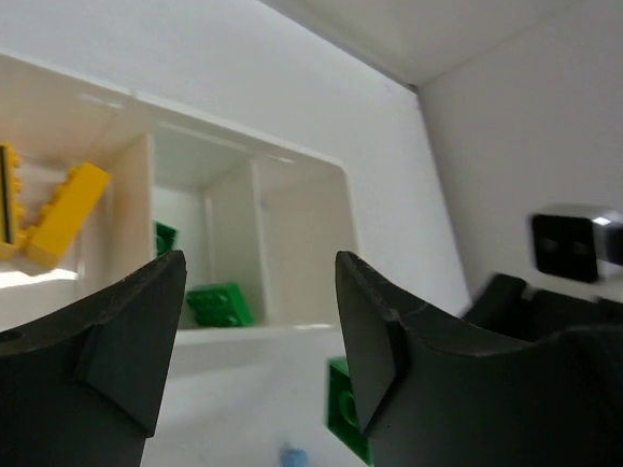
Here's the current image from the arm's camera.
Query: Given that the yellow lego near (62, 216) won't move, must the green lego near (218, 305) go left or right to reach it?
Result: left
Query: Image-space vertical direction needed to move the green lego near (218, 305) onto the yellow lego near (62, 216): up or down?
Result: up
